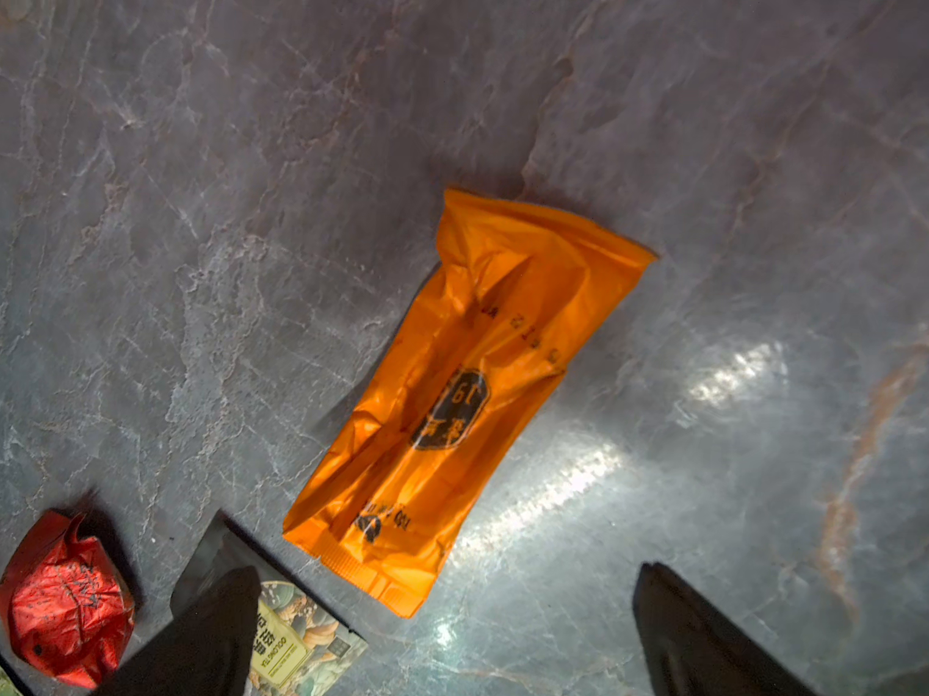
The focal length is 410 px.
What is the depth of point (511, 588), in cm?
16.2
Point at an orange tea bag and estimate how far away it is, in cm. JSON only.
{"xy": [536, 272], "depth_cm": 10.6}
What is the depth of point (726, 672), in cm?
6.6
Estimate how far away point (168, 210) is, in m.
0.16
